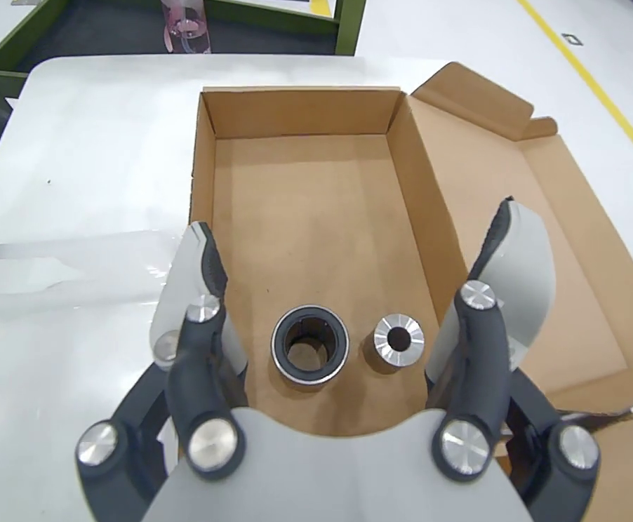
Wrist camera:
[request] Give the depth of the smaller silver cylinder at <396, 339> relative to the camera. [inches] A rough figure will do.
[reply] 10 in
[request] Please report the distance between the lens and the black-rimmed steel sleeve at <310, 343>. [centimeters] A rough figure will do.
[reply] 29 cm
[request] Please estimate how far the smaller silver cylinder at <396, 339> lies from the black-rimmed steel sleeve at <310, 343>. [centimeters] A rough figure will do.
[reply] 7 cm
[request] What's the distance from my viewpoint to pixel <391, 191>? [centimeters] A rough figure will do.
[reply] 37 cm
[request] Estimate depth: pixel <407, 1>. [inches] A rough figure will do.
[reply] 64 in
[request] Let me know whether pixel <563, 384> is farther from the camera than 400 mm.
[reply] no
